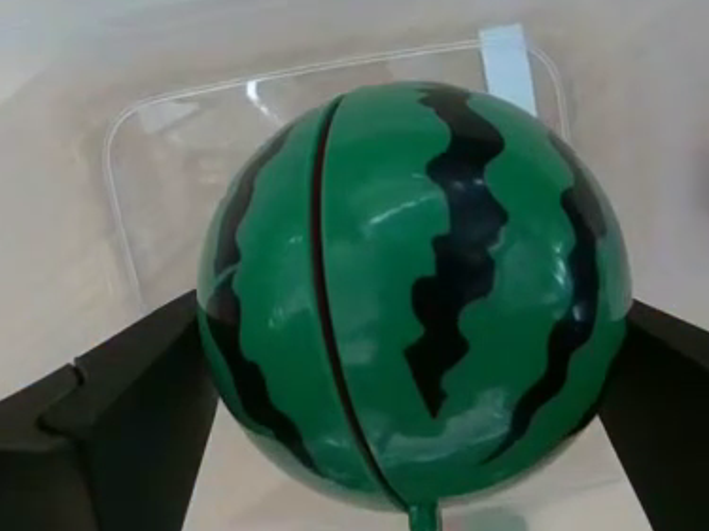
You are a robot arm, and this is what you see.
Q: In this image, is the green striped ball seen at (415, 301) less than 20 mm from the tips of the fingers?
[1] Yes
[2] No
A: 2
